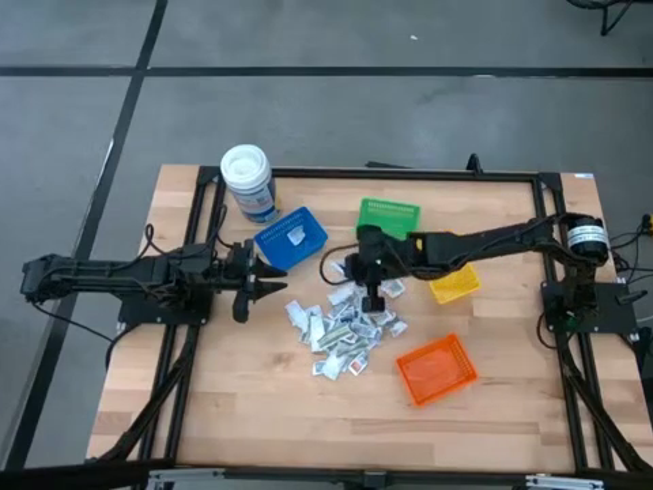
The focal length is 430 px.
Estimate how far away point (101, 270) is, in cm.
84.3
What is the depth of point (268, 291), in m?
0.93
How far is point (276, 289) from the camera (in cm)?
92.8
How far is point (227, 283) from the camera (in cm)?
89.2
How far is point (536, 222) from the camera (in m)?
0.70
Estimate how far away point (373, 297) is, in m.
0.89
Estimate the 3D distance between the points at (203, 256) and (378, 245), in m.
0.33
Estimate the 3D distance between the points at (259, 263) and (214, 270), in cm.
9.2
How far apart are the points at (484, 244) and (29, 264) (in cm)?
89.0
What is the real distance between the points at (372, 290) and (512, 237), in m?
0.32
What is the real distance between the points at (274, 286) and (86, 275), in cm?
35.5
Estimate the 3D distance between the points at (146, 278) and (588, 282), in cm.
86.1
